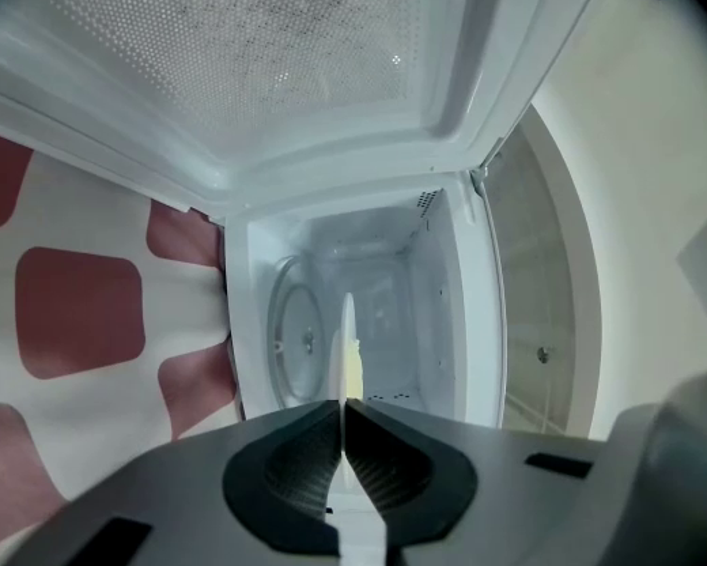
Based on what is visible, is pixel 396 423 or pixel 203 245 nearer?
pixel 396 423

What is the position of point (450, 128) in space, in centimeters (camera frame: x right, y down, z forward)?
(5.9, -9.2, 10.2)

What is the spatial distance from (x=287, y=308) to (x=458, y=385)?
195 mm

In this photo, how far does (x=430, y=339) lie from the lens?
324mm

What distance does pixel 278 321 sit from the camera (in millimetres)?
203

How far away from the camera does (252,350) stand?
16.6 centimetres

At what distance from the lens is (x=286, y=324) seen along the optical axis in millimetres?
223

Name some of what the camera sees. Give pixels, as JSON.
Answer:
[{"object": "plate", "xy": [348, 340]}, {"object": "glass turntable", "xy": [299, 331]}]

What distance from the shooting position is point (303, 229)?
0.249 metres

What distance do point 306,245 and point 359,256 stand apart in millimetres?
133

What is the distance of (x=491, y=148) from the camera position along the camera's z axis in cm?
11.7

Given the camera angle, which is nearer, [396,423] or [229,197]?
[396,423]

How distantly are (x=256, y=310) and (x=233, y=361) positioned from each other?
0.066 meters

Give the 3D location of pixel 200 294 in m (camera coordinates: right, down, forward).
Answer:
(-0.139, 0.009, 0.158)

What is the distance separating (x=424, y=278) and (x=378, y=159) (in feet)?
0.739

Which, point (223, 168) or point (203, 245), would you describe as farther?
point (203, 245)

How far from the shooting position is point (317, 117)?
0.320 ft

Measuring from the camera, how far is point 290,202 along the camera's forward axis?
6.48 inches
